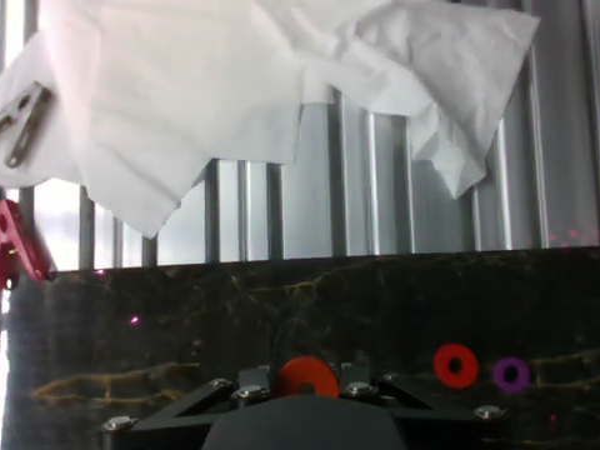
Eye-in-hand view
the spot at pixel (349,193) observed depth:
0.348 m
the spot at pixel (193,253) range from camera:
0.352 m
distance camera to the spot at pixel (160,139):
0.358 m
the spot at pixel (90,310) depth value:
0.353 m
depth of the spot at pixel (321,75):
0.352 m
